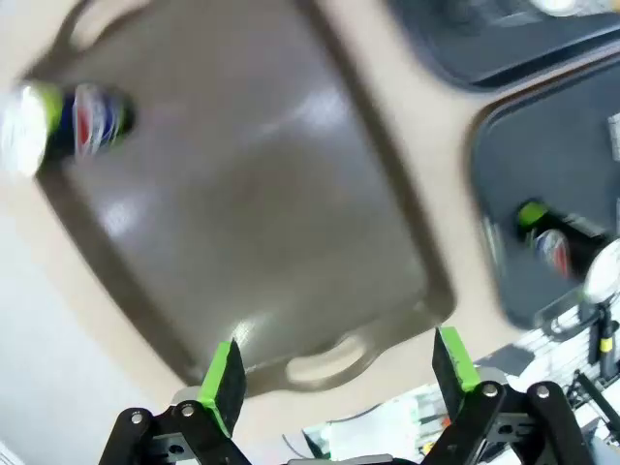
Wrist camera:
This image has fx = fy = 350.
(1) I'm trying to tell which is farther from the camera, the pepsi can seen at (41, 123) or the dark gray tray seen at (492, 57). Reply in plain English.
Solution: That would be the dark gray tray.
